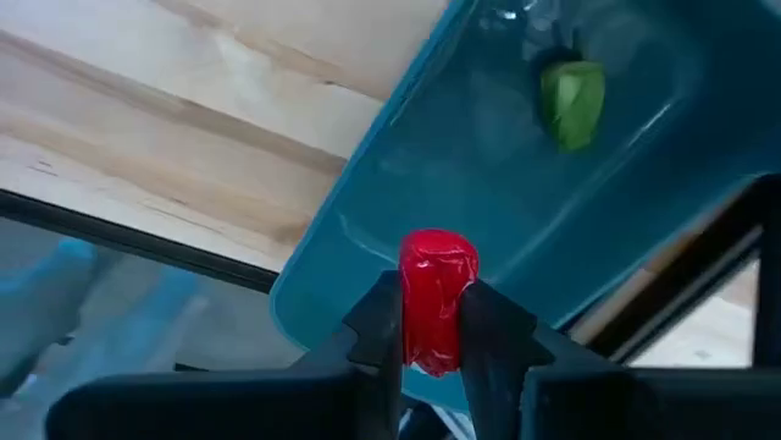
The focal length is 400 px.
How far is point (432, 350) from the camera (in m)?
0.093
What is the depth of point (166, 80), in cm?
19.0
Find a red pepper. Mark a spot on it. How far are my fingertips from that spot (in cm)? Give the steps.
Where the fingertips would meet: at (436, 289), depth ~ 10.9 cm
Red pepper: at (437, 262), depth ~ 9.2 cm
Ahead = object depth - fingertip depth = 9.2 - 10.9 = -1.7 cm
Right of the fingertips ~ -0.1 cm
Down from the fingertips ~ -0.9 cm
Distance = sqrt(ahead**2 + right**2 + down**2) = sqrt((-1.7)**2 + (-0.1)**2 + (-0.9)**2) = 1.9 cm
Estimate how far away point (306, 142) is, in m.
0.207
